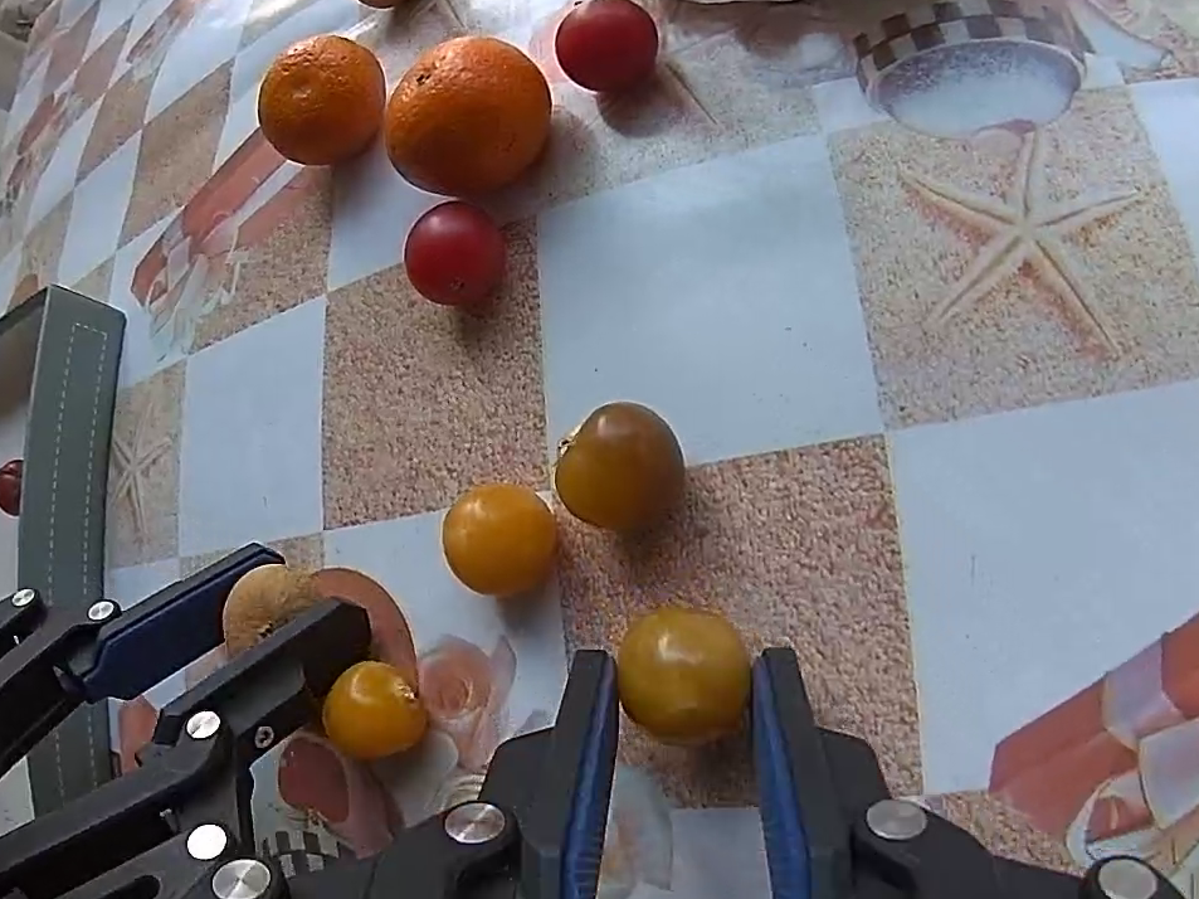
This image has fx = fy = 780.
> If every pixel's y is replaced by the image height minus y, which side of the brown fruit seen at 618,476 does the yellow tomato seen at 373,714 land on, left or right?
left
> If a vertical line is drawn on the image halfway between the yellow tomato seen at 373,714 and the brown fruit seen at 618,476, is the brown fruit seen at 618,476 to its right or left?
right
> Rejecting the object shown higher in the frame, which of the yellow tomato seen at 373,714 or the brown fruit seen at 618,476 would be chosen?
the yellow tomato
